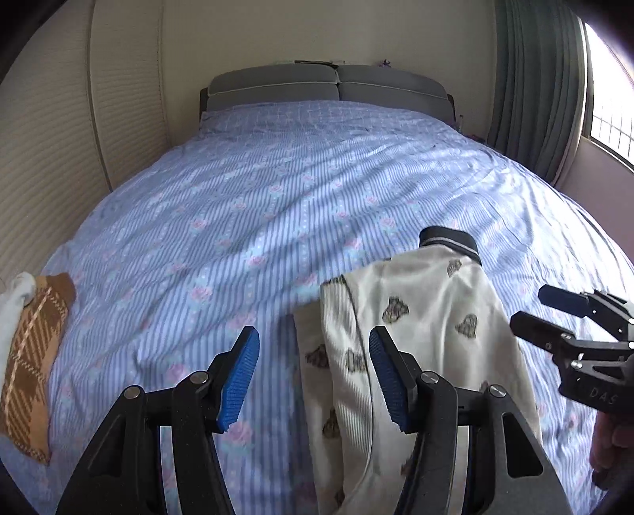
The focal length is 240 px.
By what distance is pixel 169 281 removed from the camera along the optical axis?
0.228 metres

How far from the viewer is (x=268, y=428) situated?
0.454 ft

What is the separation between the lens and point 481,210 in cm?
32.8

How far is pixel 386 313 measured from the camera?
17.4 cm

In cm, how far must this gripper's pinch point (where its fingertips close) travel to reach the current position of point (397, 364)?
5.7

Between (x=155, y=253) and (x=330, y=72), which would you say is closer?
(x=155, y=253)

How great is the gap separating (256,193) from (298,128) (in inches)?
26.07

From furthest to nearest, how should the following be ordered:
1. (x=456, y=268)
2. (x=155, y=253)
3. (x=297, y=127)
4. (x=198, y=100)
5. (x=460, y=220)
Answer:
(x=198, y=100), (x=297, y=127), (x=460, y=220), (x=155, y=253), (x=456, y=268)

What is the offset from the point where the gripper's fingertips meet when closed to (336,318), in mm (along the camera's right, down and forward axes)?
(16, 0, 39)

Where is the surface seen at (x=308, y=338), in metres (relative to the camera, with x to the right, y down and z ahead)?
(-0.004, 0.051, 0.174)

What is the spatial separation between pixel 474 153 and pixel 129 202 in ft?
3.905

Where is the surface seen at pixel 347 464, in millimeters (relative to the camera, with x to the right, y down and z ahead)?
(20, 116, 110)

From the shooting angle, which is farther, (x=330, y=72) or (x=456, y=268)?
(x=330, y=72)

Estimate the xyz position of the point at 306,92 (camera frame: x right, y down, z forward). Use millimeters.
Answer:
(-47, -1141, 1272)

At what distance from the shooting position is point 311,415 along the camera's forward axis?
13.9 cm

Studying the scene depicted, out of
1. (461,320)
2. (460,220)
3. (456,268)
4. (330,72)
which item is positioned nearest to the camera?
(461,320)

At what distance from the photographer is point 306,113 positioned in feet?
3.324

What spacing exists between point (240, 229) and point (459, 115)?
2345mm

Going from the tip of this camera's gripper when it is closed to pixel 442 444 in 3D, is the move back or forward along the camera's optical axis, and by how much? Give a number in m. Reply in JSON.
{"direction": "back", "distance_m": 0.086}

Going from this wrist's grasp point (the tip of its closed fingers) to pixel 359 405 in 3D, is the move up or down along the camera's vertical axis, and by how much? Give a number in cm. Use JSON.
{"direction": "down", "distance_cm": 5.0}

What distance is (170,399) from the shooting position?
0.217 feet

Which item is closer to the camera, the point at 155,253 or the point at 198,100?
the point at 155,253

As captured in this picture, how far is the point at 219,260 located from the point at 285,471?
0.209m

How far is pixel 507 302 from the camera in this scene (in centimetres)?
20.4

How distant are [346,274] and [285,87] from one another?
160.8 cm

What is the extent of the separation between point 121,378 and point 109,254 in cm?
22.1

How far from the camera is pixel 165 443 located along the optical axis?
117mm
